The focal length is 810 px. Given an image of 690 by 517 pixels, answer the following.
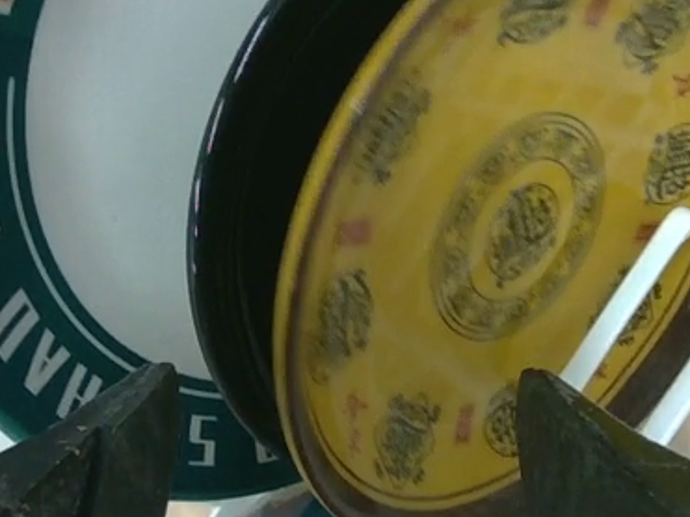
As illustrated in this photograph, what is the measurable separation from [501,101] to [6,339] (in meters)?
0.106

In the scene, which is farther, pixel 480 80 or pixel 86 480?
pixel 480 80

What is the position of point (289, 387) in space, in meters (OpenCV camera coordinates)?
(-0.010, 0.024, 0.148)

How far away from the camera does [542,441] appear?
129 millimetres

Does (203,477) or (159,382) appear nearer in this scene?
(159,382)

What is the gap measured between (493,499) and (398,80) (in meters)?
0.117

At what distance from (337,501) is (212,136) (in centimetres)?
7.7

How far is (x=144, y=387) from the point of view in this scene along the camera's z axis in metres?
0.129

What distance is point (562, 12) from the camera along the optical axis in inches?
6.31

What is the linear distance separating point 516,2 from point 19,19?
88 mm

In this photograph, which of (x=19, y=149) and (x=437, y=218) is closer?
(x=19, y=149)

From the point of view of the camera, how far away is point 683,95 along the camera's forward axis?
196mm

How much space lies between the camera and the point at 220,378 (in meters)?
0.161

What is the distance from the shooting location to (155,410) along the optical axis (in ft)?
0.429

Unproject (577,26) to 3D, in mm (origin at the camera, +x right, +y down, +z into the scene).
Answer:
(47, -47, 165)

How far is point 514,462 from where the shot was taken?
8.31 inches

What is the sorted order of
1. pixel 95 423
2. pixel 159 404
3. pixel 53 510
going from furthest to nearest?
pixel 159 404 > pixel 95 423 > pixel 53 510

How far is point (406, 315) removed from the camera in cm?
17.2

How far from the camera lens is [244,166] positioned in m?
0.145

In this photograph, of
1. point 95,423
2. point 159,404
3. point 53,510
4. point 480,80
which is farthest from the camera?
point 480,80

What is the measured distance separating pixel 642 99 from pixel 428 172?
65mm

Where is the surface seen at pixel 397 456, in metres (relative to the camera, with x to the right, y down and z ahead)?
(0.012, 0.046, 0.184)

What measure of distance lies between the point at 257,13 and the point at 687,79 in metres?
0.106
